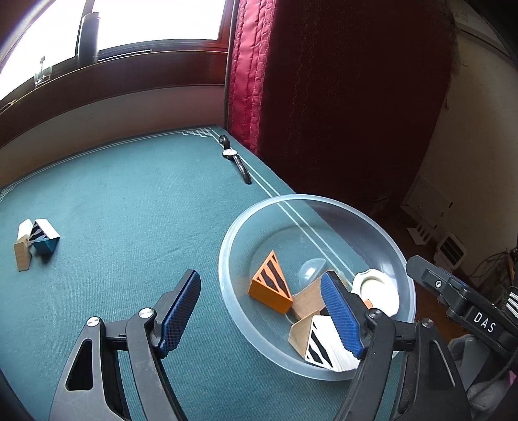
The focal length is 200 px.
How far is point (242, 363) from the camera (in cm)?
13.4
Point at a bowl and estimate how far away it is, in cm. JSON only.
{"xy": [313, 234], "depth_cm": 26.1}
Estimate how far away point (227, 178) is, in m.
0.326
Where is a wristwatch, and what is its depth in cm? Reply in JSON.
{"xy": [230, 154], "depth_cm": 38.2}
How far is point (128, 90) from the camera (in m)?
0.356
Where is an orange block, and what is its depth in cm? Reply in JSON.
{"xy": [268, 288], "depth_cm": 16.0}
